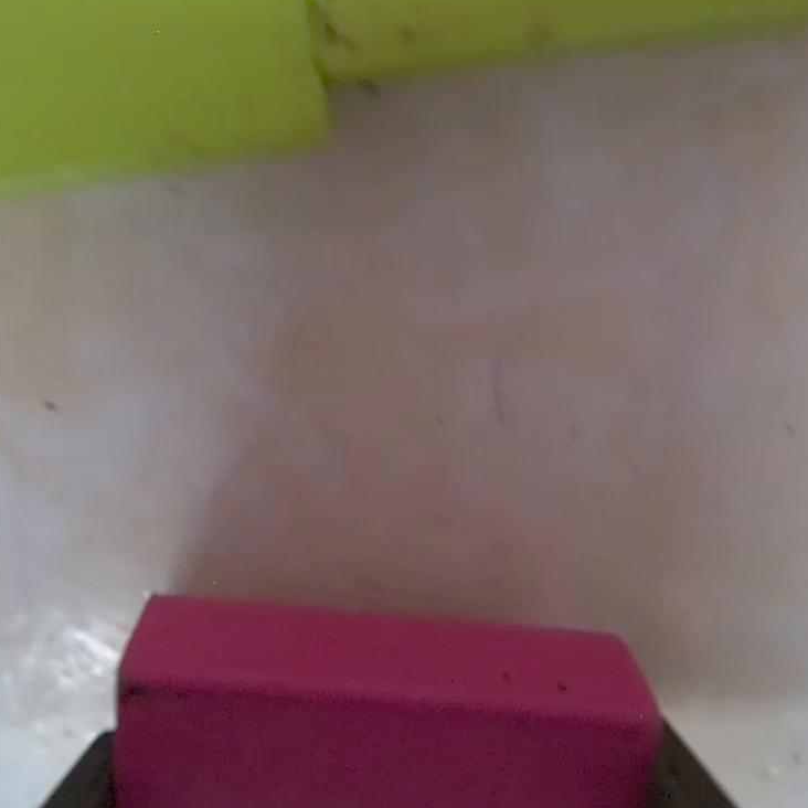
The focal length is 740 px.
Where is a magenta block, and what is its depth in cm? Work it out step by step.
Position in the image: (341, 751)
Edges: (117, 734), (648, 780)
Size in the image = √((648 − 117)² + (780 − 734)²) = 533 px
Physical size ≈ 6.0 cm
Distance from the camera = focal length × physical size ÷ size in the image = 740 × 6.0 ÷ 533 = 8.3 cm
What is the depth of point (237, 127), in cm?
7.9
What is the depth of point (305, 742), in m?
0.083
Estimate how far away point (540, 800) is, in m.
0.085
